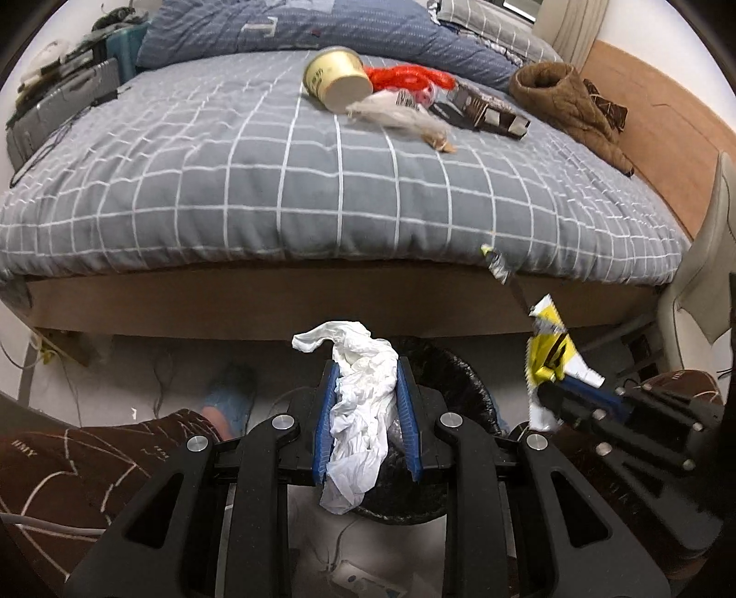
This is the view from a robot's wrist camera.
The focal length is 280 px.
* **sensor-to-spot at (317, 290) distance:** 12.2 inches.
* **sensor-to-spot at (174, 207) distance:** 7.6 inches.
* **sensor-to-spot at (149, 387) distance:** 21.1 inches.
* **sensor-to-spot at (418, 304) distance:** 13.9 inches.
* **sensor-to-spot at (169, 318) distance:** 12.8 inches.
* **sensor-to-spot at (336, 225) distance:** 8.6 inches.
